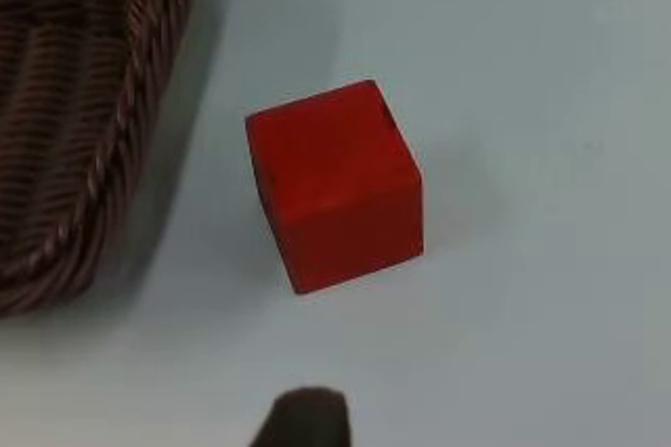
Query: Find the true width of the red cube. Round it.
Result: 0.05 metres or so.
